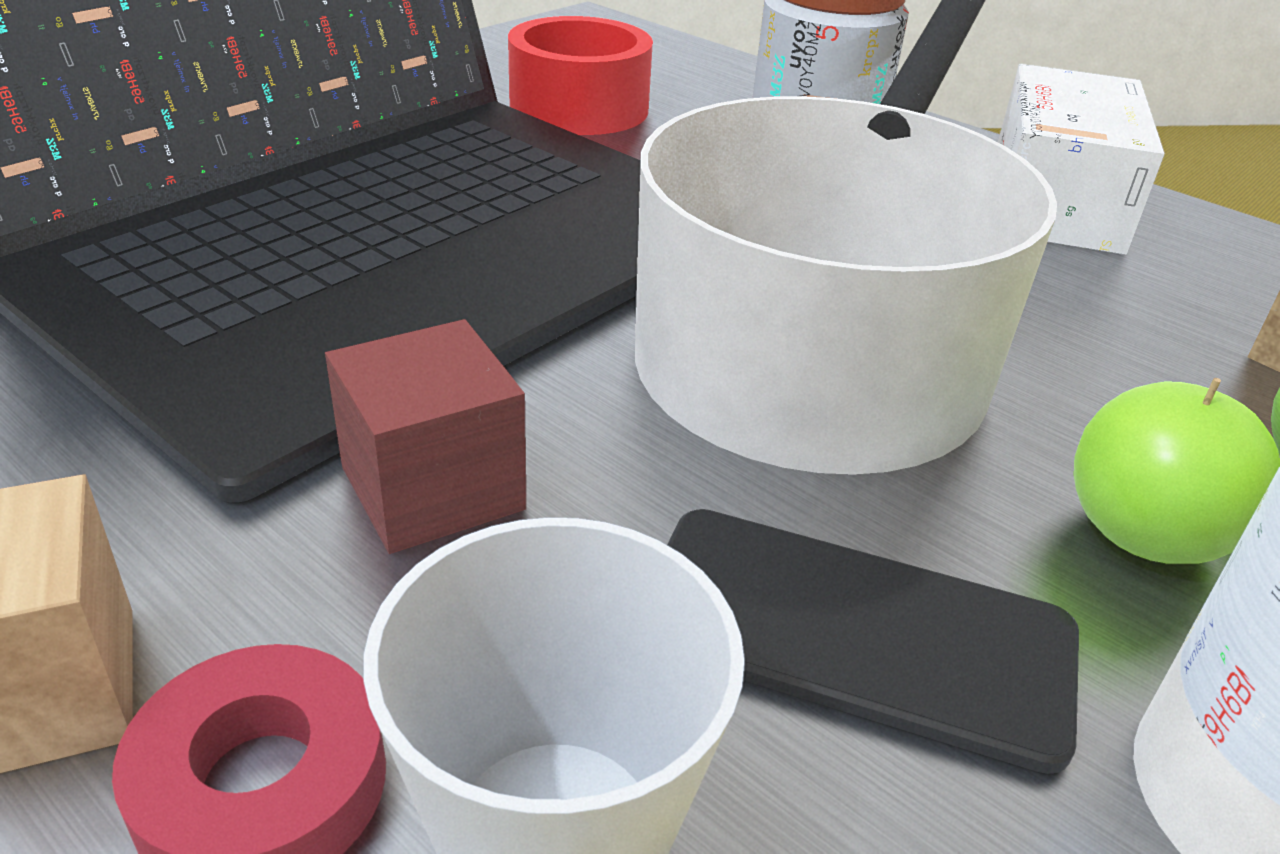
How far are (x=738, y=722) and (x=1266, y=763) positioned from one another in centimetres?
14.2

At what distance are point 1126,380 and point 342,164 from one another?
0.436 metres

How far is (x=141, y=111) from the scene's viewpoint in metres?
0.543

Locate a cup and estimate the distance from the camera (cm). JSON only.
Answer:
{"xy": [553, 688], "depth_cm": 30.3}

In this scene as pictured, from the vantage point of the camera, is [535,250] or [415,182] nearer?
[535,250]

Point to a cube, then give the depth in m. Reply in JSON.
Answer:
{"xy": [429, 432], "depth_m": 0.357}

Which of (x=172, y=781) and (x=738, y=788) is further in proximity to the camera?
(x=738, y=788)

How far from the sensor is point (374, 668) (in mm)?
237

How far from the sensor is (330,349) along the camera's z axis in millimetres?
459

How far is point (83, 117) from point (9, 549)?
0.318m

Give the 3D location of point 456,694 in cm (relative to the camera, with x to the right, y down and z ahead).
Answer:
(-5.0, 7.2, 28.5)

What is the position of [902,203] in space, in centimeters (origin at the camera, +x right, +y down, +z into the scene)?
(12.9, -11.0, 51.7)

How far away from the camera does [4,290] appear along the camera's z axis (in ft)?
1.582

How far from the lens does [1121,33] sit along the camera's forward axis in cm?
290.3

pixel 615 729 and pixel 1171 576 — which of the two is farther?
pixel 1171 576

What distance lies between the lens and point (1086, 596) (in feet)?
1.249

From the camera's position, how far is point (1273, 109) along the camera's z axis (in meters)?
3.132

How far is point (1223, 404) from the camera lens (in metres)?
0.372

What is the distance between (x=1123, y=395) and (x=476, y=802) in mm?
291
